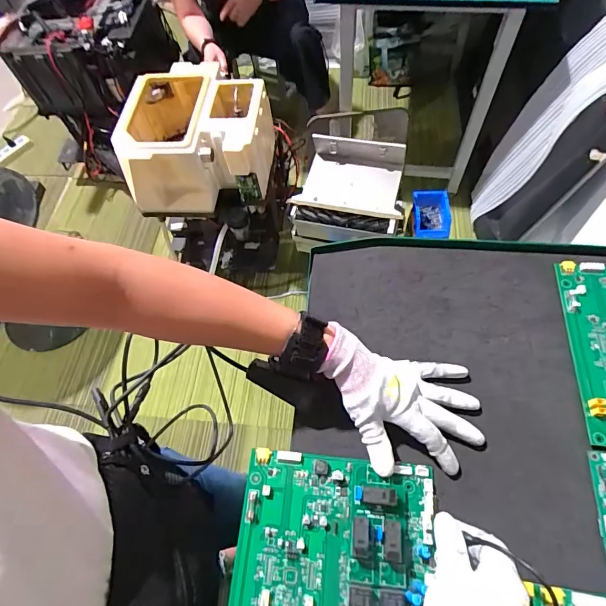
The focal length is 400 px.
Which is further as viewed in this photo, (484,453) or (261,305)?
(484,453)

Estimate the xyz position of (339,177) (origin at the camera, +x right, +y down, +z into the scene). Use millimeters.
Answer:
(108, -375, 1204)

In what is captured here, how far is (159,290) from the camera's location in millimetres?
312

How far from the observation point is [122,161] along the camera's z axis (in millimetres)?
1083

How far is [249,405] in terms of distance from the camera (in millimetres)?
1301

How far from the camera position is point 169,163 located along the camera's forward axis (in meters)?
1.082

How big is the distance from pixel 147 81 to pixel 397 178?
2.620 feet

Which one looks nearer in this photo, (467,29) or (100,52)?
(100,52)

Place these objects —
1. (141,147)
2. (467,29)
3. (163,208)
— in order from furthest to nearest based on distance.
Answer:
(467,29) → (163,208) → (141,147)

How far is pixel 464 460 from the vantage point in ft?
1.291

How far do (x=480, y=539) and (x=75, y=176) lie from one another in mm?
2084

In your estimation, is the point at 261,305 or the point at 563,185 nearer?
the point at 261,305

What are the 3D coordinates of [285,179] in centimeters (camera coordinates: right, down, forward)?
(-6.9, -48.6, 158.6)

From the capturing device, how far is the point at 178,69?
1214mm

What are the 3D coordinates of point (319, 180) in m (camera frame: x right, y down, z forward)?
(0.048, -0.366, 1.204)

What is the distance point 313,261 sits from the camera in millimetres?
497

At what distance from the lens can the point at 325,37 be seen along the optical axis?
202.9 cm

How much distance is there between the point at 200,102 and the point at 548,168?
1.064m

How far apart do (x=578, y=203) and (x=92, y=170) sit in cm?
181.3

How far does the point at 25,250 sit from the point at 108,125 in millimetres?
1574

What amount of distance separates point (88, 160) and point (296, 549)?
1.820 metres

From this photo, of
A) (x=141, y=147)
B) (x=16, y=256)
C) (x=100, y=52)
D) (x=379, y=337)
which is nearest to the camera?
(x=16, y=256)

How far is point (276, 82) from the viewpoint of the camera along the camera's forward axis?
208.4 cm
